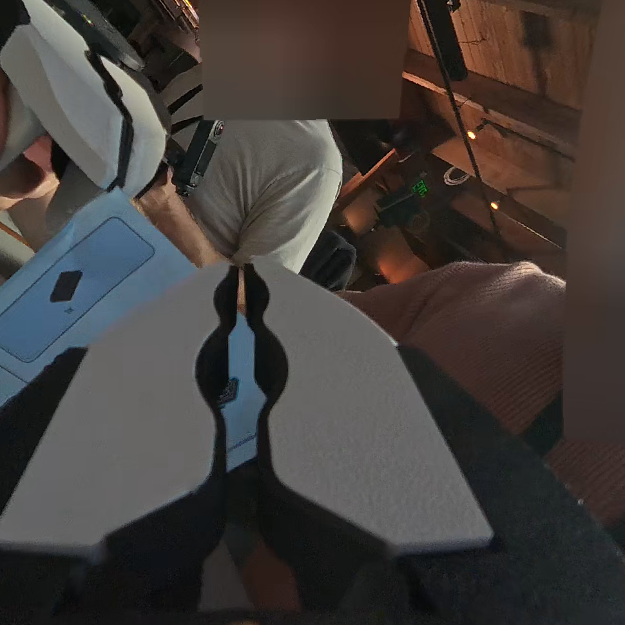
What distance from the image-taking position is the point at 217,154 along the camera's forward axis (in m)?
0.855

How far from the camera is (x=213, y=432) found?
76 mm

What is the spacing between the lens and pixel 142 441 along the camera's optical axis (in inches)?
2.90

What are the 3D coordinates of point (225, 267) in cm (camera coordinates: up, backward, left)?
(1.0, -11.7, 2.1)

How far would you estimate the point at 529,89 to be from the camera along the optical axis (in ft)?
15.749

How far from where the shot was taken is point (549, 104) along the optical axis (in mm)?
4670

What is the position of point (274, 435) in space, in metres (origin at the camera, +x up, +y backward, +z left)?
(-0.018, -0.078, 0.007)

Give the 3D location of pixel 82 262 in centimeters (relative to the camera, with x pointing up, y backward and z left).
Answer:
(1.4, -14.2, 6.8)

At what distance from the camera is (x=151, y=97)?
214 mm

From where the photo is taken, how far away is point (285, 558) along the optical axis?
0.250 feet

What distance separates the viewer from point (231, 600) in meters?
0.305

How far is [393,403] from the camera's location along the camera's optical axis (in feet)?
0.281
